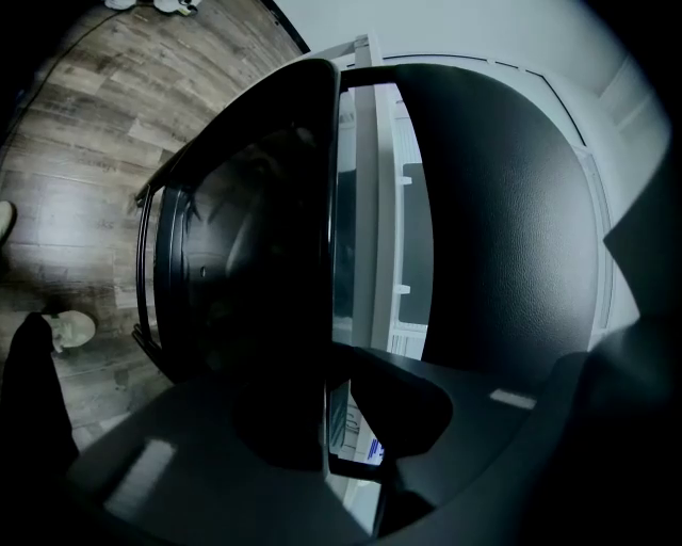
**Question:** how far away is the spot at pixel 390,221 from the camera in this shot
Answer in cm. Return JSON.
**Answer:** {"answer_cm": 20.5}

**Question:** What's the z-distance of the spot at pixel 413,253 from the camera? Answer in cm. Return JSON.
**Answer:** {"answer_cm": 70.4}

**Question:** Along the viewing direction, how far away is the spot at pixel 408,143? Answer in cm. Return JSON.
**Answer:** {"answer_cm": 71.3}

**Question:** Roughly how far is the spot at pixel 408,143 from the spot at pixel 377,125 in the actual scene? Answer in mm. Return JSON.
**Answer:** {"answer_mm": 774}

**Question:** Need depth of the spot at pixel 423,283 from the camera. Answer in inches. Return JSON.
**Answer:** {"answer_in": 27.2}

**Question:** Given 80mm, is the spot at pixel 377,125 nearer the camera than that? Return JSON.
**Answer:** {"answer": false}

